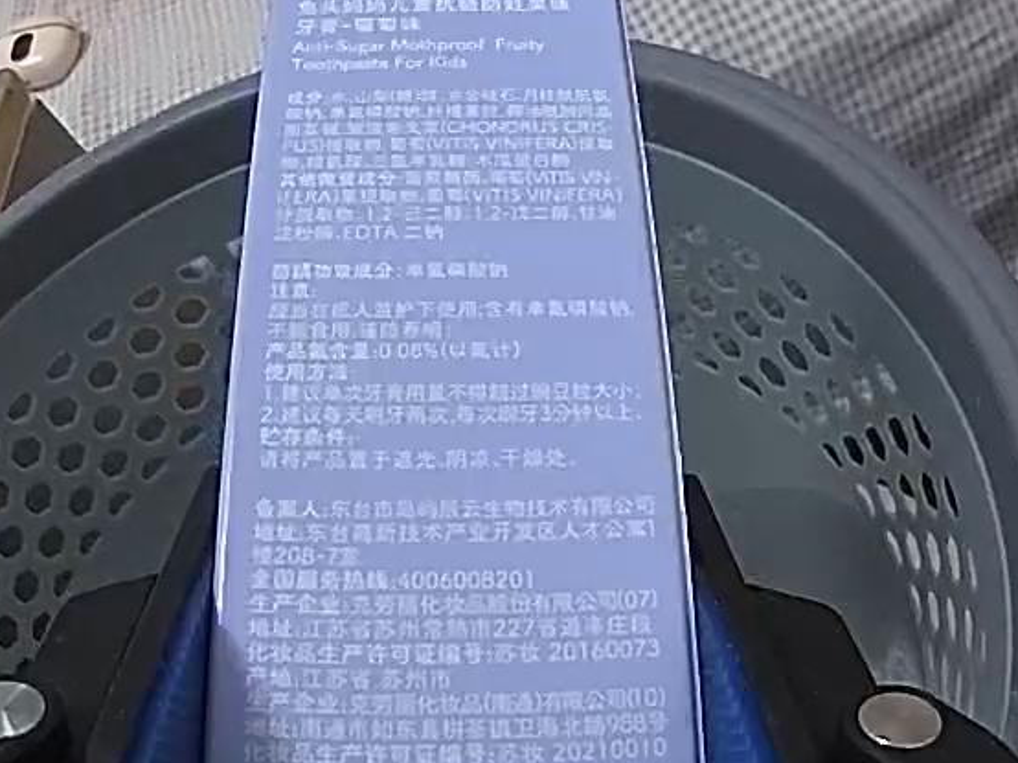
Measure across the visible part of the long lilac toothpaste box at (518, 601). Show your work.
Real size ≈ 4.2 cm
Endpoints: (216, 607), (690, 598)
Apparent size = √((690 - 216)² + (607 - 598)²) = 474 px
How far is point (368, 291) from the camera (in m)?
0.11
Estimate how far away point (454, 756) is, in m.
0.09
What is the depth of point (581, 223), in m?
0.12
